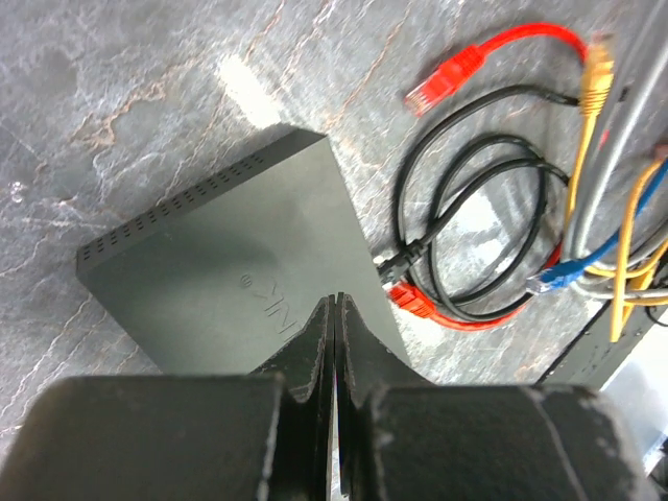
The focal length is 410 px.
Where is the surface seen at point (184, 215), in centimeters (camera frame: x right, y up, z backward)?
(-5.3, 1.3, -14.0)

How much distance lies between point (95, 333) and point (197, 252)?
6.1 centimetres

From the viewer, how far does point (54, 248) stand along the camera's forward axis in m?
0.146

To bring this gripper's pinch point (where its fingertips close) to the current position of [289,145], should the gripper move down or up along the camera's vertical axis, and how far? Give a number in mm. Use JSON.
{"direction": "up", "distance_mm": 61}

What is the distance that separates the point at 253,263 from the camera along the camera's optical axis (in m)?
0.160

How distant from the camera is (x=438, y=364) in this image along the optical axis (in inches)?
11.50

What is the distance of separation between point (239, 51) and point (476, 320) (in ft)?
0.704

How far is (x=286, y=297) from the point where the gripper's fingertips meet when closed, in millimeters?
32

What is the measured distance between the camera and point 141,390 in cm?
3.3

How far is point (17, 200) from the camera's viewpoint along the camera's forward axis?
0.446 ft

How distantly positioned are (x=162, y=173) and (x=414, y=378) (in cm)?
12.5

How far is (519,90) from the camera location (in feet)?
0.733

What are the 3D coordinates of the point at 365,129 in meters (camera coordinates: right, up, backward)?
(0.012, 0.058, -0.193)

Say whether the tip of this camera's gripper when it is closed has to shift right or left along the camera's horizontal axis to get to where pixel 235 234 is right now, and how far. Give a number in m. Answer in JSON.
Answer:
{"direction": "left", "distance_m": 0.037}

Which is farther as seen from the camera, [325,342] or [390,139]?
[390,139]

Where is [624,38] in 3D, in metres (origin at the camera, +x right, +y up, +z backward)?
(0.185, 0.139, -0.263)

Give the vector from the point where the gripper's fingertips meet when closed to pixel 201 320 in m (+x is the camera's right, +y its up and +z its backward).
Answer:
(-0.052, -0.008, -0.008)

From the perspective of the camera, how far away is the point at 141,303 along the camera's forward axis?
0.470 ft

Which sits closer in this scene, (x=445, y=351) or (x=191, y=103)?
(x=191, y=103)

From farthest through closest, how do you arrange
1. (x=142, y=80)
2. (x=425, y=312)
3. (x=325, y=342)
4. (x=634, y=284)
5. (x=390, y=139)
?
1. (x=634, y=284)
2. (x=425, y=312)
3. (x=390, y=139)
4. (x=142, y=80)
5. (x=325, y=342)

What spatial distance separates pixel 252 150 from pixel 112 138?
5.1 cm

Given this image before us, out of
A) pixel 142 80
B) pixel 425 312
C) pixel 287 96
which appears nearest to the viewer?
pixel 142 80

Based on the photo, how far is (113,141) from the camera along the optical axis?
14.3cm

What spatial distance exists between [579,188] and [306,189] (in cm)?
17.9

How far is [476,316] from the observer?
275 mm

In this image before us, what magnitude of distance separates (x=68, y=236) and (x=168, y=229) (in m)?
0.041
